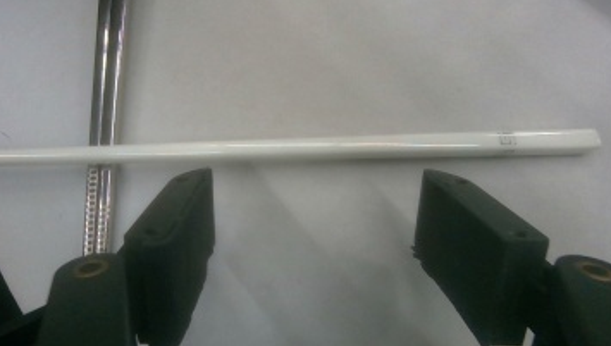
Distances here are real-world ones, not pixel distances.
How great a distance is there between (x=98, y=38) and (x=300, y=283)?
4.57 inches

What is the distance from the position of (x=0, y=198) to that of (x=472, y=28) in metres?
0.177

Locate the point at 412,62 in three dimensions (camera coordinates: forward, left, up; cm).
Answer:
(13.8, -3.9, 4.0)

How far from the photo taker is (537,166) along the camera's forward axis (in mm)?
127

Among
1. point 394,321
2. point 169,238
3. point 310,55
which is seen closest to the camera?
point 169,238

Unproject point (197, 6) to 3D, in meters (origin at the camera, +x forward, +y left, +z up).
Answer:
(0.144, 0.043, 0.066)

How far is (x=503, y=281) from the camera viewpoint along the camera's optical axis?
6.8 cm

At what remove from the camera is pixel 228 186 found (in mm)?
121

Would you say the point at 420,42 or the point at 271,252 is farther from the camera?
the point at 420,42

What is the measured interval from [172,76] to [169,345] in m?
0.097

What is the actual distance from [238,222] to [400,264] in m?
0.051

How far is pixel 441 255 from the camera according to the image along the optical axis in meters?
0.086

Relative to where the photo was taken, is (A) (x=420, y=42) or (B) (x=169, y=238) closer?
(B) (x=169, y=238)

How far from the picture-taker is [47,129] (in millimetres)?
124

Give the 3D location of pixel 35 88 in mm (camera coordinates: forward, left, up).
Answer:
(129, 99, 31)

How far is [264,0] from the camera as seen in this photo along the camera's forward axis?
145mm

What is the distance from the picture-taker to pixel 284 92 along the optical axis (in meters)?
0.132

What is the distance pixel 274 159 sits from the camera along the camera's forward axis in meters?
0.124

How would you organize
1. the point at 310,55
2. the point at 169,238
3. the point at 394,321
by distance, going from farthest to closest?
the point at 310,55, the point at 394,321, the point at 169,238

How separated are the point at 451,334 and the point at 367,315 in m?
0.024

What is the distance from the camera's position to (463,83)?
136 mm

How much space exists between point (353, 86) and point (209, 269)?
7.9 centimetres
